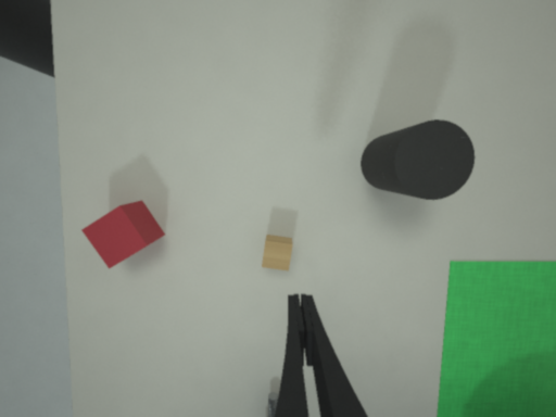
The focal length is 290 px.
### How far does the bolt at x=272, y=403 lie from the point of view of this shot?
9.0in.

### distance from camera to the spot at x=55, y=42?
8.0in.

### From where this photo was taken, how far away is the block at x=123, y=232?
7.5in.

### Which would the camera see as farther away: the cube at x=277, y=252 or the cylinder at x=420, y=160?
The cube.

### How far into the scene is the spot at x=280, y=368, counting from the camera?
9.3in.

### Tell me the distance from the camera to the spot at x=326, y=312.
9.0in.

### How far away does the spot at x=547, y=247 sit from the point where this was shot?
8.7in.

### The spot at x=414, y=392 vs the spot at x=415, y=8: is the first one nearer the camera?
No.

